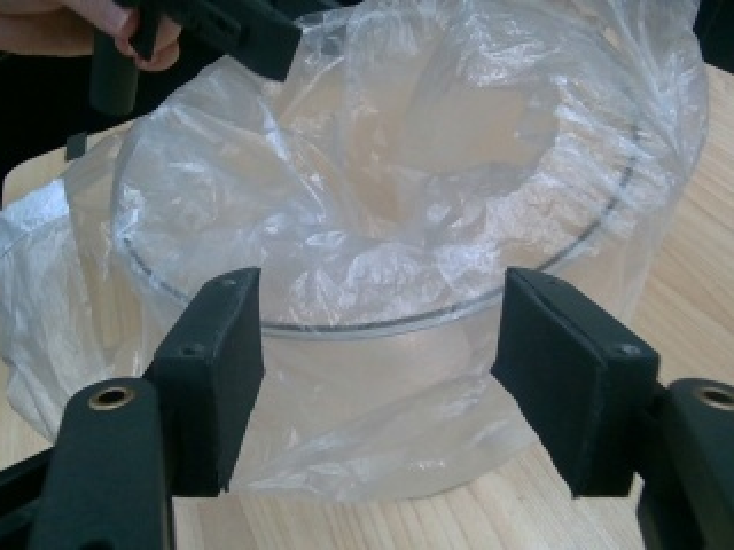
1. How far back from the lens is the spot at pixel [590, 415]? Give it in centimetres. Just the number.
7.0
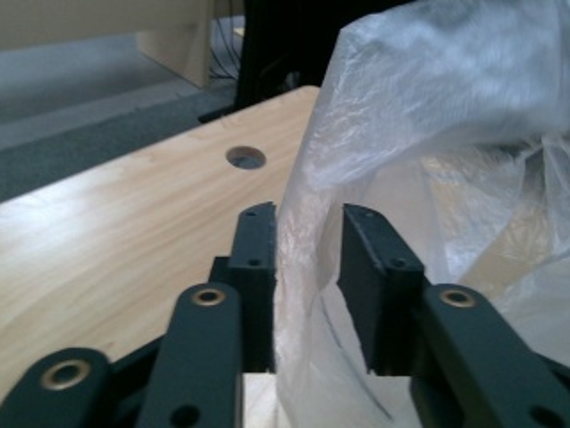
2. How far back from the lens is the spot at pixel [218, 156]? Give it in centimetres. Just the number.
46.3
